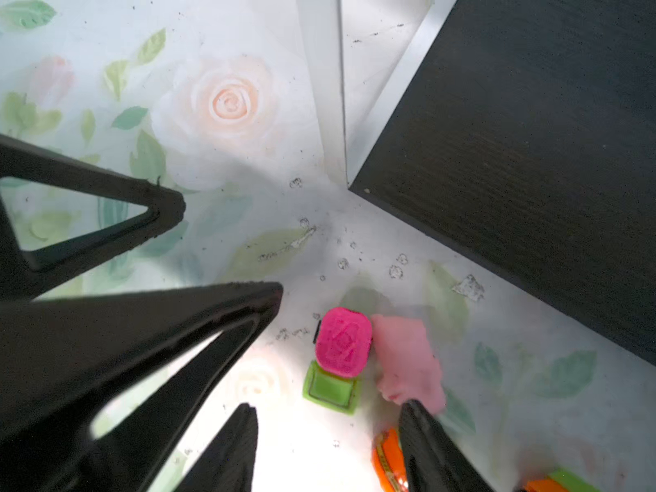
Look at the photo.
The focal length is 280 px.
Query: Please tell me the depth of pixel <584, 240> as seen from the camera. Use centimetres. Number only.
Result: 15
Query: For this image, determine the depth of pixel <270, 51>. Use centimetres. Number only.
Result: 20
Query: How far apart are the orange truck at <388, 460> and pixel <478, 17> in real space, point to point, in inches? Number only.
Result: 10
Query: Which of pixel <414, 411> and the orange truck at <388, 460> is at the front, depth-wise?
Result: pixel <414, 411>
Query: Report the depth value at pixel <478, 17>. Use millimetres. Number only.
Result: 178
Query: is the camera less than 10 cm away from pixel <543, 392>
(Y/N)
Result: N
